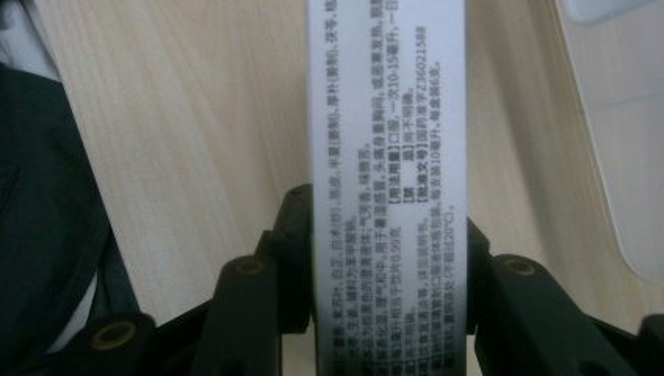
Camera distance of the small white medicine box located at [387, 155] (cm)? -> 6.6
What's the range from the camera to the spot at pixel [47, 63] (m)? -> 0.204
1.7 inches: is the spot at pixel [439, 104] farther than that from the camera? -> yes
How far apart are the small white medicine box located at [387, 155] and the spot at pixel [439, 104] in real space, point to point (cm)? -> 1.4
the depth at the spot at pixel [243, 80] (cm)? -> 14.6
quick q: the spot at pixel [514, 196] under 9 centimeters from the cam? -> no
